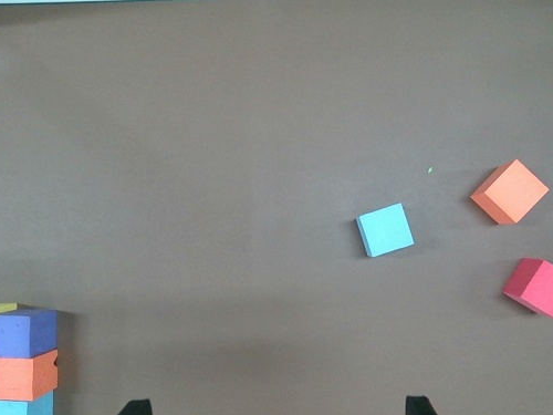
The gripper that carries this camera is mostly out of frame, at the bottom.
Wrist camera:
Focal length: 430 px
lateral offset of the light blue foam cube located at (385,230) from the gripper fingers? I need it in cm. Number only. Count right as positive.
11.7
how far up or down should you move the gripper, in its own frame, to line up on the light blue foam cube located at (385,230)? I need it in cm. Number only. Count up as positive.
3.8
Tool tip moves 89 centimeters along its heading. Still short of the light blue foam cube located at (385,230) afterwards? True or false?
false
